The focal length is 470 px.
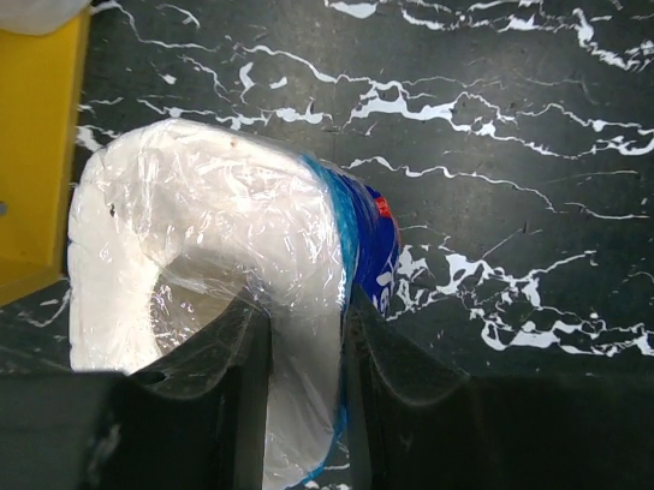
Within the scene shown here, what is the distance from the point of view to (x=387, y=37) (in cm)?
28.5

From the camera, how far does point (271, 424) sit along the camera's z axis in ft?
0.451

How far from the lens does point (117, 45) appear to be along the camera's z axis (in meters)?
0.282

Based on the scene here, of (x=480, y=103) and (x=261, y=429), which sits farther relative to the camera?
(x=480, y=103)

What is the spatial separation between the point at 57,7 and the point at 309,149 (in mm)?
159

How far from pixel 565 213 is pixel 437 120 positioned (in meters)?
0.102

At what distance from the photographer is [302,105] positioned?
290 millimetres

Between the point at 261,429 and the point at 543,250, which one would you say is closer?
the point at 261,429

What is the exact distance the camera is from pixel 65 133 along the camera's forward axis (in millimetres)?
283

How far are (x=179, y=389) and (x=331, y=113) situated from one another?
246 mm

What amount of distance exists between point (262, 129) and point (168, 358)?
22.5 cm

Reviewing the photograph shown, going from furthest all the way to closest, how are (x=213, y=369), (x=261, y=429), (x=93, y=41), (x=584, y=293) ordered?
(x=584, y=293), (x=93, y=41), (x=261, y=429), (x=213, y=369)

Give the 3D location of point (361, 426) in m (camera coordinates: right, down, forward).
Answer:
(0.007, 0.035, 0.092)

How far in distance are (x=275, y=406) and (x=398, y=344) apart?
5.5 centimetres

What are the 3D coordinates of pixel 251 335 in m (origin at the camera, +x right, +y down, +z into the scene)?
(-0.016, 0.019, 0.101)

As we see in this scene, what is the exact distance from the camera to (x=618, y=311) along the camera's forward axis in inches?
12.38

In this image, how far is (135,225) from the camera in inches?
5.42

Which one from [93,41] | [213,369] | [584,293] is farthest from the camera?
[584,293]

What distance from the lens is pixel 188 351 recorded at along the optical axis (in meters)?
0.091

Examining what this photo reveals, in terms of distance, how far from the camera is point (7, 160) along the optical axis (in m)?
0.283

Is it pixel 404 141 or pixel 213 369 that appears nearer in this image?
pixel 213 369

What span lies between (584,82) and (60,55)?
32.0 centimetres

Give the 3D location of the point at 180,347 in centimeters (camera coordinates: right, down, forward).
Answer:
(-2.9, 2.0, 9.3)
